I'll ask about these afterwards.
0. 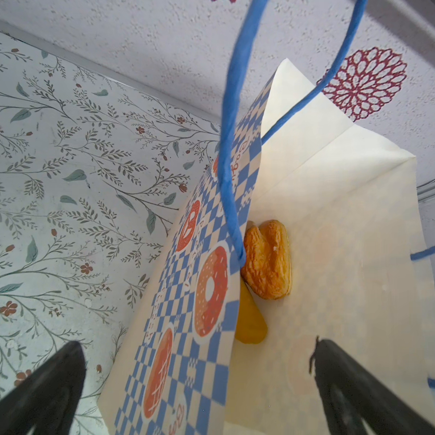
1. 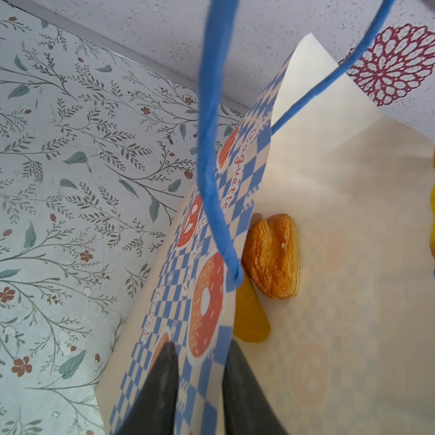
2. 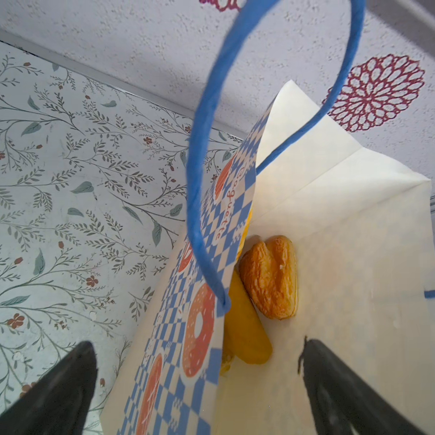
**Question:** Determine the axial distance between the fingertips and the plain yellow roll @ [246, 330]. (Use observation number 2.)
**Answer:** Around 15.0 centimeters

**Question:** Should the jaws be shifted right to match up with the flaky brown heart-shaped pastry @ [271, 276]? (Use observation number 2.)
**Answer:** Yes

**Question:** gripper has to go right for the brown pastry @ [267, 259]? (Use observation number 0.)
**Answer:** Yes

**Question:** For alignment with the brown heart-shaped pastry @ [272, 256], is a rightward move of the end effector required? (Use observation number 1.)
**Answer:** Yes

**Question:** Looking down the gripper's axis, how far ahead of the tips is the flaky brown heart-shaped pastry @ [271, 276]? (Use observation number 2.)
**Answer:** Around 18.9 centimeters

